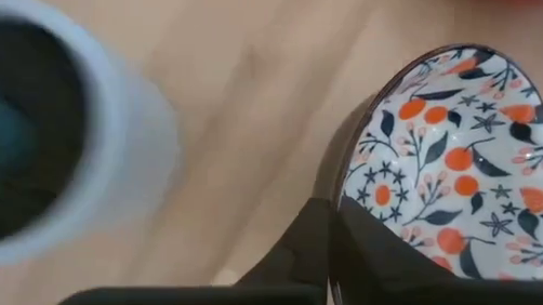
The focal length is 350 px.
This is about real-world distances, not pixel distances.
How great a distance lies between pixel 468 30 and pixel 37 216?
0.751ft

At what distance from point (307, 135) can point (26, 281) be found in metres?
0.17

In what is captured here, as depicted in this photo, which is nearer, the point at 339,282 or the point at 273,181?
the point at 339,282

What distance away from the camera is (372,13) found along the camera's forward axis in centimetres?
20.0

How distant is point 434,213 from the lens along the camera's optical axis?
0.15 metres

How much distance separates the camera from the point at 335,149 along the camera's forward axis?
0.639 ft

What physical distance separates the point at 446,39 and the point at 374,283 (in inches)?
7.15

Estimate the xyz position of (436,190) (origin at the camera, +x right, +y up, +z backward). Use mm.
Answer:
(74, -17, -152)

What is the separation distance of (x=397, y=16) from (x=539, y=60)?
0.09 meters

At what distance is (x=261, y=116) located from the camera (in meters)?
0.20

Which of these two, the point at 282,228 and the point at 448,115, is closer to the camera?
the point at 448,115

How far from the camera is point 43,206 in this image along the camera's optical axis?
0.424 ft

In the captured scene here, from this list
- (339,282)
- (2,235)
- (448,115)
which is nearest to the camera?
(339,282)

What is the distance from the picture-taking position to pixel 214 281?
19.3 centimetres

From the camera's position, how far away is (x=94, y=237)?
0.20 metres

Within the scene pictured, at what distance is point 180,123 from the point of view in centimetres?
20.1

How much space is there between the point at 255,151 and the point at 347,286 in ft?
0.41

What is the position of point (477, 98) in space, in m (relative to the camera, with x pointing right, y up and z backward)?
(0.088, 0.023, -0.144)

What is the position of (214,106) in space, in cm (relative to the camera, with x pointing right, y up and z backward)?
(-3.1, 2.6, -20.0)

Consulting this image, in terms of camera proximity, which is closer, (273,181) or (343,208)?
(343,208)

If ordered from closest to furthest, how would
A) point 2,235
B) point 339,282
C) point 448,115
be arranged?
point 339,282, point 2,235, point 448,115

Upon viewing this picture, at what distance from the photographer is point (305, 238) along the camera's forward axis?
7.6 cm

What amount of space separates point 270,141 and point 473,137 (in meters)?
0.10
